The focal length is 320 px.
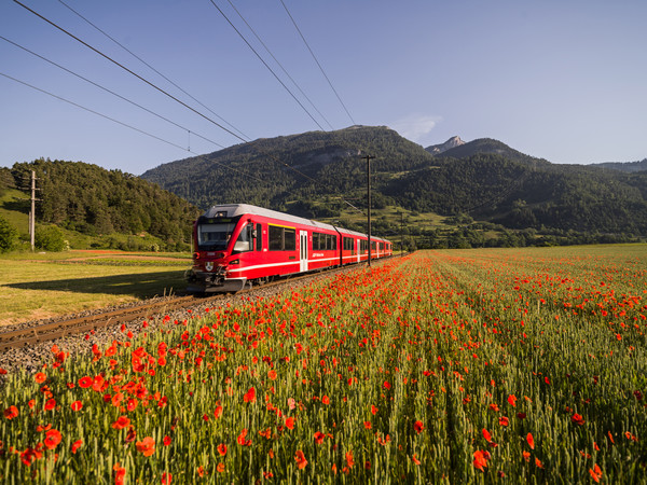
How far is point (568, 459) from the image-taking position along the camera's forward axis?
1609 mm

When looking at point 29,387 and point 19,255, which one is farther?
point 19,255

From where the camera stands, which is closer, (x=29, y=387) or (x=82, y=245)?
(x=29, y=387)

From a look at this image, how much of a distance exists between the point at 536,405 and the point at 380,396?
1153mm

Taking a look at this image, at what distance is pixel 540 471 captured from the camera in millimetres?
1804

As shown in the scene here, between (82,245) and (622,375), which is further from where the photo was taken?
(82,245)

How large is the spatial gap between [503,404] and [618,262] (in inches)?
1200

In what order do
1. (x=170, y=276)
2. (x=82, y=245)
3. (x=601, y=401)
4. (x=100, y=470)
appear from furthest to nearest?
(x=82, y=245)
(x=170, y=276)
(x=601, y=401)
(x=100, y=470)

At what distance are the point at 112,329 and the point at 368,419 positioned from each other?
270 inches

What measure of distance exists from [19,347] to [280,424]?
21.2 ft

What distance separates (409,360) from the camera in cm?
354

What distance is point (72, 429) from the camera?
6.51ft

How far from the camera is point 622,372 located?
10.0 feet

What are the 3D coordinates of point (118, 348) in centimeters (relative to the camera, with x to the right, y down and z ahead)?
(-265, 137, 409)

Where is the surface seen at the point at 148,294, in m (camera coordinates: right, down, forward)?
(-6.82, 2.04, 12.34)

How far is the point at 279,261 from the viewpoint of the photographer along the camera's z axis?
51.6 ft

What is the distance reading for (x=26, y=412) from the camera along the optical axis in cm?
221

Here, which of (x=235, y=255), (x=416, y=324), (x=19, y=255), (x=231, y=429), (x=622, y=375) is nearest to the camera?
(x=231, y=429)

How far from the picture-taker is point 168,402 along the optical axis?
251 centimetres

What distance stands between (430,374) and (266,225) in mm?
12010

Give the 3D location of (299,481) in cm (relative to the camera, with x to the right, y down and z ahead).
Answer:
(-12, 120, 159)

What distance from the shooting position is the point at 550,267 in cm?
1859

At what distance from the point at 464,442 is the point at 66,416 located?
2.65 metres
